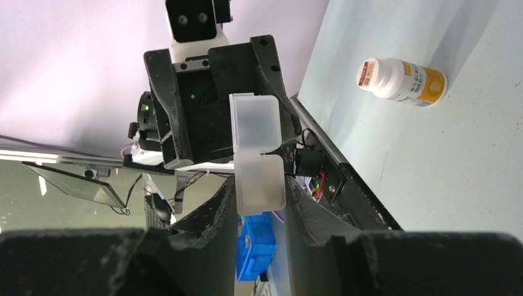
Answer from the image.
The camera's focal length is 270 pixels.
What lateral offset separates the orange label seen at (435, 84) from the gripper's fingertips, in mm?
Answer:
214 mm right
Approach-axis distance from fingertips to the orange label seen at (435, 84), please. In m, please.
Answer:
About 0.189 m
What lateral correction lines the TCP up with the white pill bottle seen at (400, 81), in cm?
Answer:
16.3 cm right
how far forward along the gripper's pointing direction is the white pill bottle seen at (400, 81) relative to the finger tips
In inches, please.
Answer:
About 7.1 in
